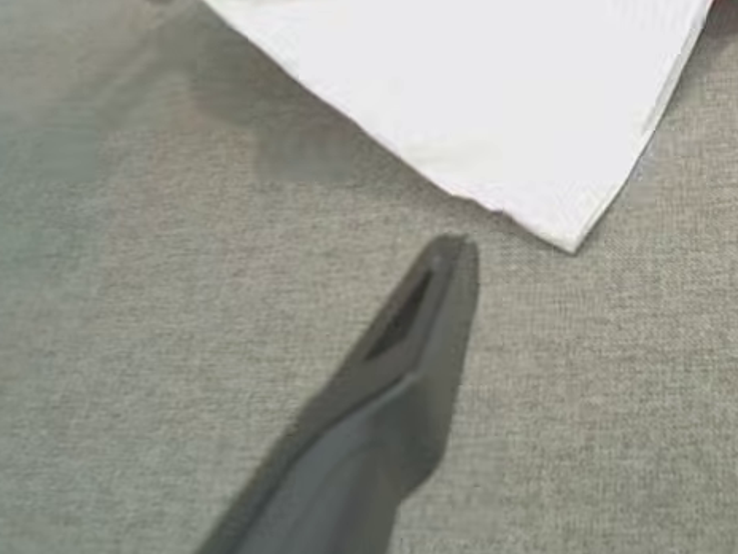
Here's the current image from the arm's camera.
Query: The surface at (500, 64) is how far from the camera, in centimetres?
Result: 22.3 centimetres
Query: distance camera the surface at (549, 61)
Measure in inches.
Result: 8.6 inches
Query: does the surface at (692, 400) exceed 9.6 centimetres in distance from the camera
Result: Yes
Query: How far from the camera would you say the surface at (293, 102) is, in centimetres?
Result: 27.7 centimetres
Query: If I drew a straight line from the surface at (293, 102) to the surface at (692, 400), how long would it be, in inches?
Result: 6.7 inches
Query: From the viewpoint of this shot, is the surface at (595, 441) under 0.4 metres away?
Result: Yes
